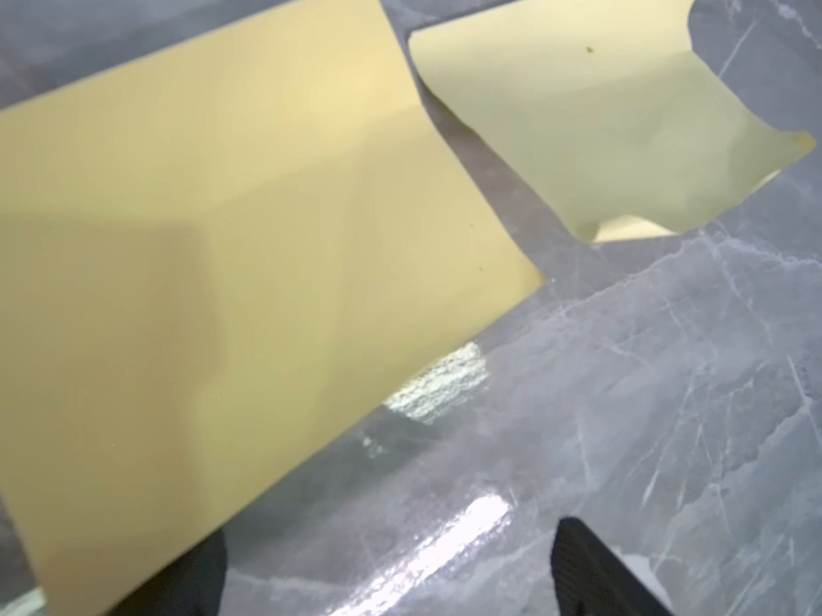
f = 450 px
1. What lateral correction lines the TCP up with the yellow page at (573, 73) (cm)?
right: 5.2
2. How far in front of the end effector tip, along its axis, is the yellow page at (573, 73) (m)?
0.078
